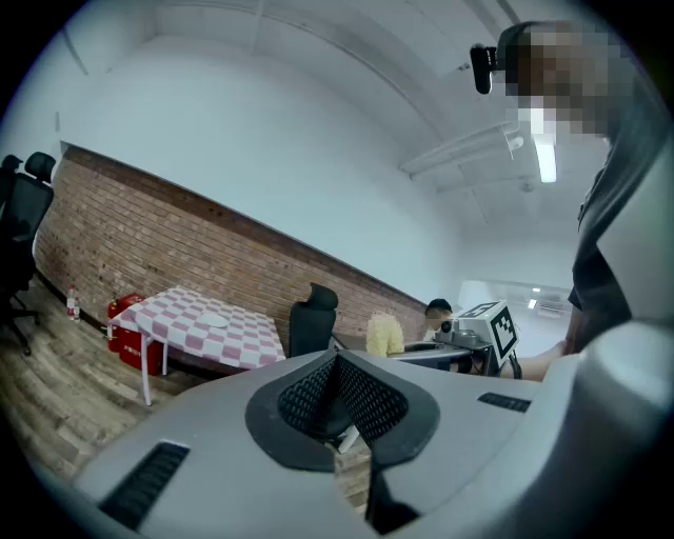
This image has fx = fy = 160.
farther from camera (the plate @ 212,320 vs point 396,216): point 396,216
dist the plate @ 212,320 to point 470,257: 136 inches
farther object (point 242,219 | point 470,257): point 470,257
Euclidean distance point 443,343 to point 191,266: 58 inches
